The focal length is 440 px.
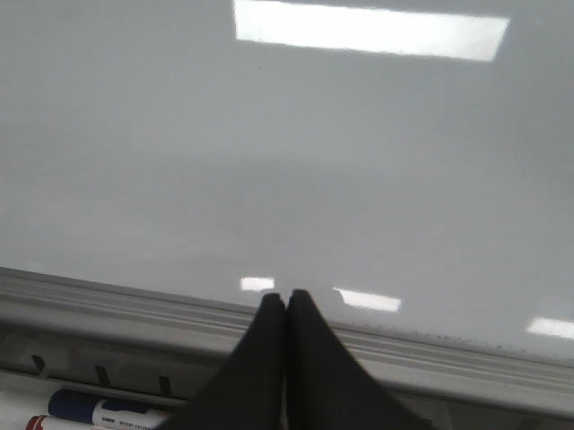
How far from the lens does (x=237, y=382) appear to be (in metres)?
0.074

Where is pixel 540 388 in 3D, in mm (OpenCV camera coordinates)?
(88, 65, 157)

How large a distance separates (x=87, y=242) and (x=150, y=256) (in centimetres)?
2.6

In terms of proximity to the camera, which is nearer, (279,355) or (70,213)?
(279,355)

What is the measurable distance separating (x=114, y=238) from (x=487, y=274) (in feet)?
0.482

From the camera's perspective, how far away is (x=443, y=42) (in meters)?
0.171

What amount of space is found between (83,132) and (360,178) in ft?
0.370

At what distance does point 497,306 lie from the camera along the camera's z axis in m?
0.168

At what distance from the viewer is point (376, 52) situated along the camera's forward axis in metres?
0.173

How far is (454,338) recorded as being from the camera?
0.551ft

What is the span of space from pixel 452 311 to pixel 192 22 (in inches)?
5.96

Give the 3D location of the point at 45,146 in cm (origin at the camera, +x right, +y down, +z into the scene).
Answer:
(-9.9, -2.4, 17.8)

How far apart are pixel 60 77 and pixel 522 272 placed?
0.196 metres

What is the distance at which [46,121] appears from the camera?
0.584ft

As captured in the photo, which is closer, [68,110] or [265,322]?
[265,322]

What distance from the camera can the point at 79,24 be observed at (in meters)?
0.176

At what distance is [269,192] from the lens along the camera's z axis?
0.577 ft

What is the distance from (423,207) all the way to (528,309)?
5.4 cm

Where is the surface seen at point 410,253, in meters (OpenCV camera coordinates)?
(0.047, 0.019, 0.172)

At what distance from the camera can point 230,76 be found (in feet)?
0.577

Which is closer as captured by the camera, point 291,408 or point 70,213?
point 291,408
